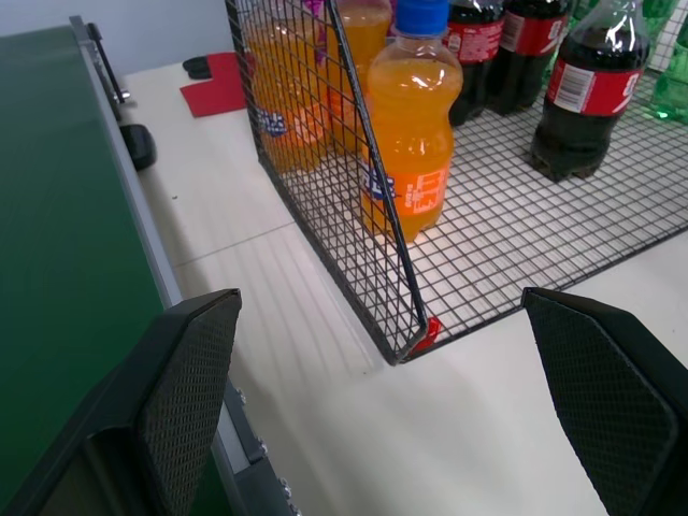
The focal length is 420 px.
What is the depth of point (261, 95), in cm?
33.6
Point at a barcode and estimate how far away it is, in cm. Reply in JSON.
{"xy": [574, 86], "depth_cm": 30.8}
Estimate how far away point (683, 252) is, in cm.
30.0
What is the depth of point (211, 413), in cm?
8.4
